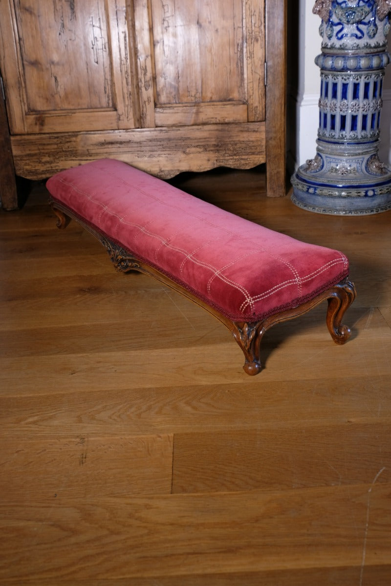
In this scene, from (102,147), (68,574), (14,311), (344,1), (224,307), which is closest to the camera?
(68,574)

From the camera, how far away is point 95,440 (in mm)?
1450

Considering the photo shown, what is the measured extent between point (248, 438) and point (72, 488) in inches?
16.6

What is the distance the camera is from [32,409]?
1579 millimetres

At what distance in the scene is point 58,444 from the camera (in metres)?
1.45

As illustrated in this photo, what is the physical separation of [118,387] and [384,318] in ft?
2.93

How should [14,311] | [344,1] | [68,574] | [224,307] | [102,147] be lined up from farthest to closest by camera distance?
1. [102,147]
2. [344,1]
3. [14,311]
4. [224,307]
5. [68,574]

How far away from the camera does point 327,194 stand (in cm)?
292

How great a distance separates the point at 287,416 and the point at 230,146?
6.32 feet

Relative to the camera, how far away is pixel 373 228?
2.72m

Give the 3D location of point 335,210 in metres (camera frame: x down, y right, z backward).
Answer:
(-0.40, 0.68, -2.92)

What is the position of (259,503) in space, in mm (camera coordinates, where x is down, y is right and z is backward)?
(433, 131, -1234)

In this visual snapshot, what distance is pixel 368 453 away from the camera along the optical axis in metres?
1.36

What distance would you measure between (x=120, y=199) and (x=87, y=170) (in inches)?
19.4

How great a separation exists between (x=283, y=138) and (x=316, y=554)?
2357 mm

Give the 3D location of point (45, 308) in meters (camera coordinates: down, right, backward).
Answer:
(0.06, -0.53, -2.13)

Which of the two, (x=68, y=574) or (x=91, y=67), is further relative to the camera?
(x=91, y=67)

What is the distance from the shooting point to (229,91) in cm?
302

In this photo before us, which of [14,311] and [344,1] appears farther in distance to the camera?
[344,1]

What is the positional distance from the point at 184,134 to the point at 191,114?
0.35 feet

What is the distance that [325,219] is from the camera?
9.43 feet

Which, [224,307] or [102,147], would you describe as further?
[102,147]

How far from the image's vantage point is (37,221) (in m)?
3.04
